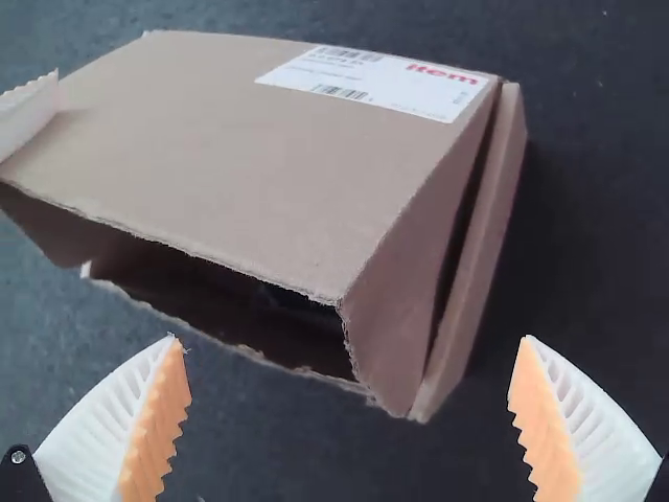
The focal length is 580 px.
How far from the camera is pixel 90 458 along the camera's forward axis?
9.2 cm

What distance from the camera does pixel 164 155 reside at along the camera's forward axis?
0.16 m

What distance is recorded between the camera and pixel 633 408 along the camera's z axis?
9.69 inches

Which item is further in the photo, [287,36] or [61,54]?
[61,54]

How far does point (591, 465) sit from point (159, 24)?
0.38 metres

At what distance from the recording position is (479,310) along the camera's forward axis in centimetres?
25.6

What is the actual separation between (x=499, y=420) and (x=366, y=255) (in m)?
0.18

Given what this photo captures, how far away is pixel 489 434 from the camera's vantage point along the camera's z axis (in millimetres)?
272

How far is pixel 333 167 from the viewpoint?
15.2cm

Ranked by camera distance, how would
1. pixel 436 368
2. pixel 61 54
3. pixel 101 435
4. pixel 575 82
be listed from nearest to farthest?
pixel 101 435 < pixel 436 368 < pixel 575 82 < pixel 61 54

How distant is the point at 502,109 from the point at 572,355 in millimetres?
134

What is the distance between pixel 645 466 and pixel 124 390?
0.11 metres

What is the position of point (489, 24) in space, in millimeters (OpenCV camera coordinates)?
(80, -129, 277)

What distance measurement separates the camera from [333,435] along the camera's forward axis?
30.1 centimetres

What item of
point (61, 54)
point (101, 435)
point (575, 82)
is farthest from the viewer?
point (61, 54)

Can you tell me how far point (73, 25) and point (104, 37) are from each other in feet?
0.17

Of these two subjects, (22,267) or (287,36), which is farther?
(22,267)

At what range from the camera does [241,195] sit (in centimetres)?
14.6

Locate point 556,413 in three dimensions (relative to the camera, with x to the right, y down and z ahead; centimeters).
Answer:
(4.4, 3.1, 10.8)

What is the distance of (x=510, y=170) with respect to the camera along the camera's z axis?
9.00 inches

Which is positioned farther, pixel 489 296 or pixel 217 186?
pixel 489 296

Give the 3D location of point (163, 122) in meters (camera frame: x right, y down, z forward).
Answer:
(-0.059, -0.047, 0.178)
